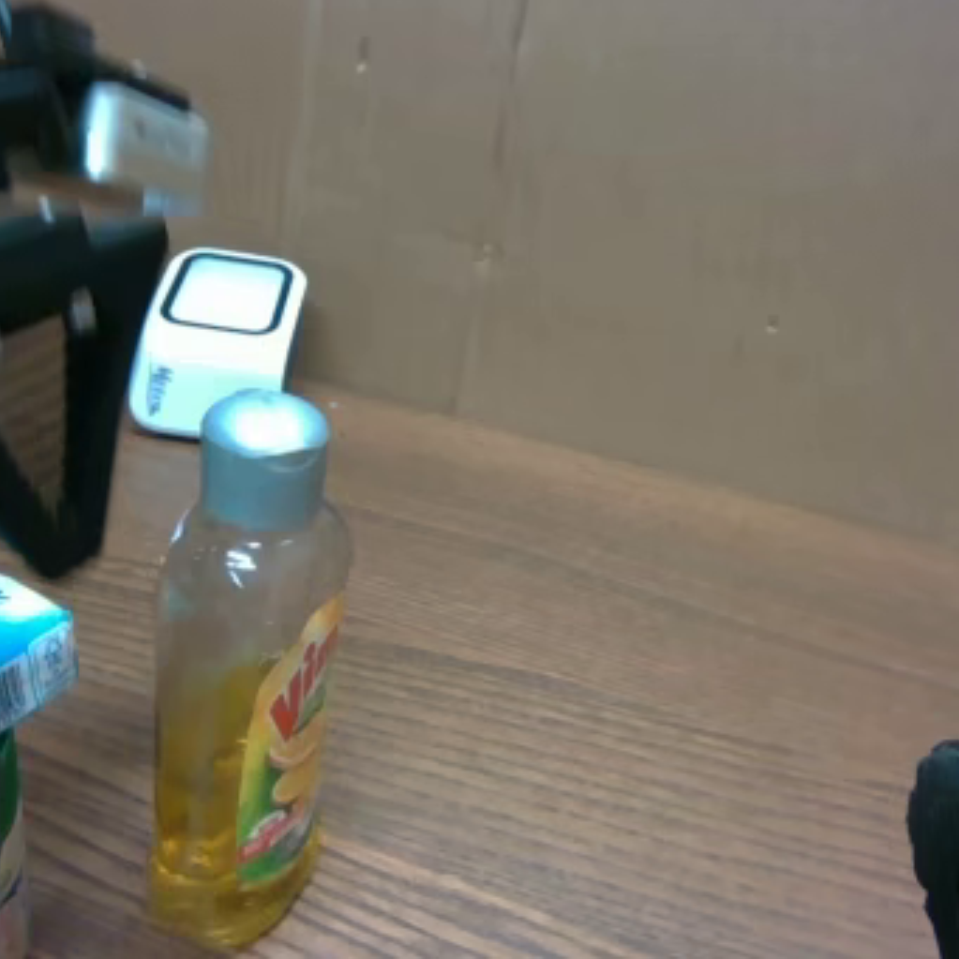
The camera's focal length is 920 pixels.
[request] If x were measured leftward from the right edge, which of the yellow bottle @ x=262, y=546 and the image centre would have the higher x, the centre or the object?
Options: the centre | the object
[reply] the object
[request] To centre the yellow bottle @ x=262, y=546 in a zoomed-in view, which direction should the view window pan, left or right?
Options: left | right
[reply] left
